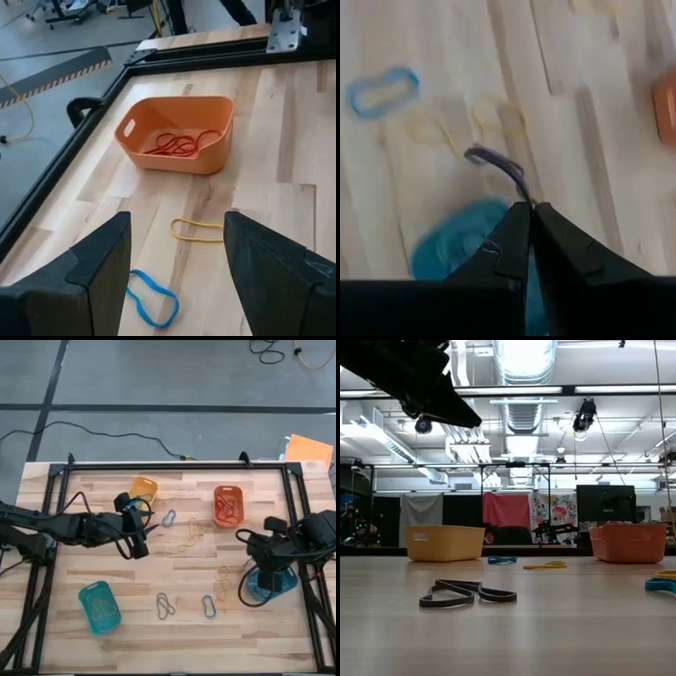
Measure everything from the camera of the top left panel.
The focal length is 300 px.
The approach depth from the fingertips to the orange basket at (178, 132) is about 36.2 cm.
